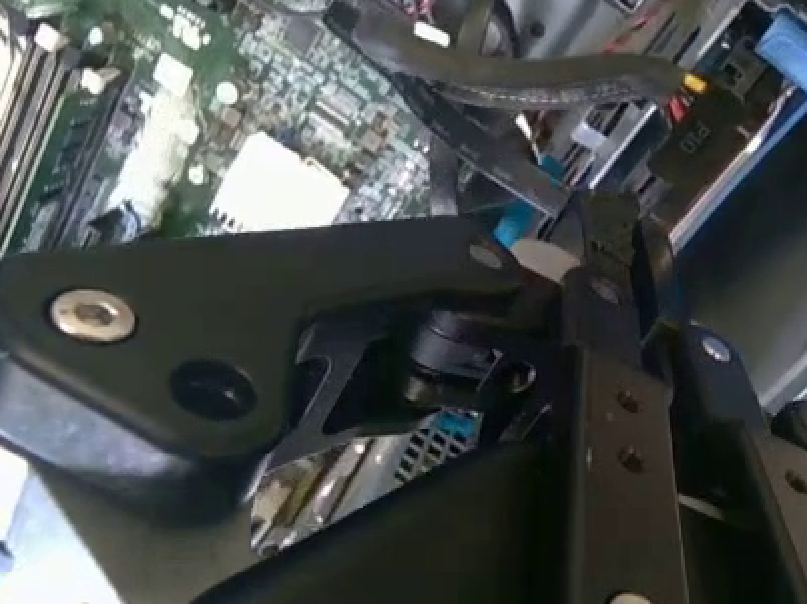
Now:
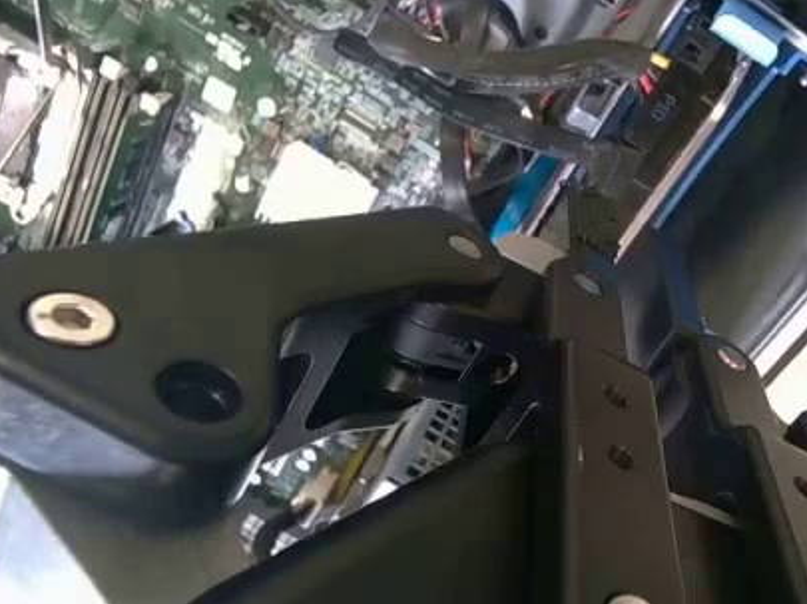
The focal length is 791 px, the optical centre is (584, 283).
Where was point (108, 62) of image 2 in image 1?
[45, 30]
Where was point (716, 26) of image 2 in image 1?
[763, 49]
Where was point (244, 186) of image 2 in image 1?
[198, 177]
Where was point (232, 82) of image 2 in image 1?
[188, 62]
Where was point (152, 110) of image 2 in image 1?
[95, 88]
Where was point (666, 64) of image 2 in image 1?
[701, 88]
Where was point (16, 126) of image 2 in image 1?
out of view
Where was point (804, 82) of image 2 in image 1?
out of view
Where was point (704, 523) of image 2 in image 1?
on the gripper
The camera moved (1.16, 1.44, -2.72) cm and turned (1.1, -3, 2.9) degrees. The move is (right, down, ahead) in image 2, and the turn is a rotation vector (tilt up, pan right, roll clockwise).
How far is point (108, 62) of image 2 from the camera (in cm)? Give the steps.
Match in image 1: (45, 30)
Lens distortion: small
With the camera's turn undone = (45, 30) rotated by (-1.1, 3, -2.9) degrees = (95, 80)
Shift in y = 80 - 62 = 18 px
Pixels from centre = 80 - 283 = -203 px
Depth = (focal length * move down - pixels from centre * move ahead) / shift = (791 * 1.44 - (-203) * (-2.72)) / 18 = (1139.04 - 552.16) / 18 = 586.88 / 18 = 32.6 cm
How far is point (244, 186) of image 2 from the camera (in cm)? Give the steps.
Match in image 1: (198, 177)
Lens distortion: small
With the camera's turn undone = (198, 177) rotated by (-1.1, 3, -2.9) degrees = (244, 213)
Shift in y = 213 - 186 = 27 px
Pixels from centre = 213 - 283 = -70 px
Depth = (focal length * move down - pixels from centre * move ahead) / shift = (791 * 1.44 - (-70) * (-2.72)) / 27 = (1139.04 - 190.4) / 27 = 948.64 / 27 = 35.1 cm
